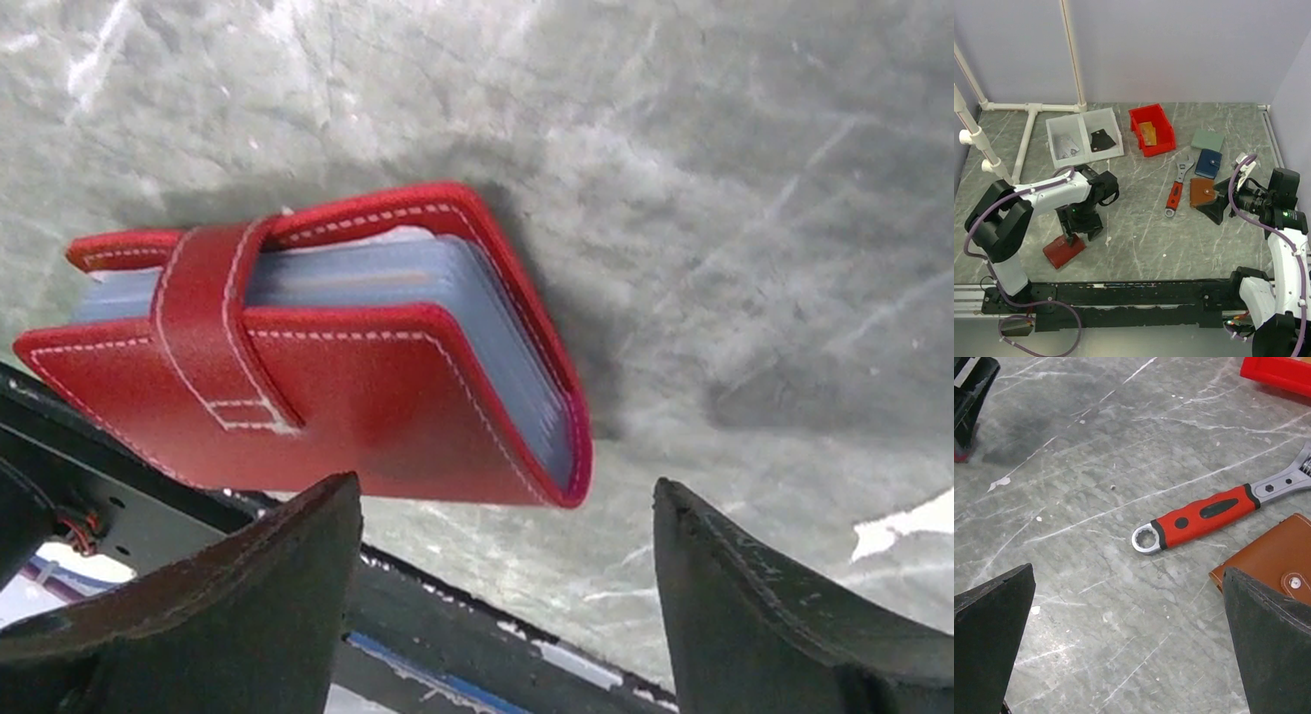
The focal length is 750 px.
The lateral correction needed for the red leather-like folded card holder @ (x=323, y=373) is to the left.
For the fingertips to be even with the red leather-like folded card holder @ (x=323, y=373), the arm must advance 5 millimeters.
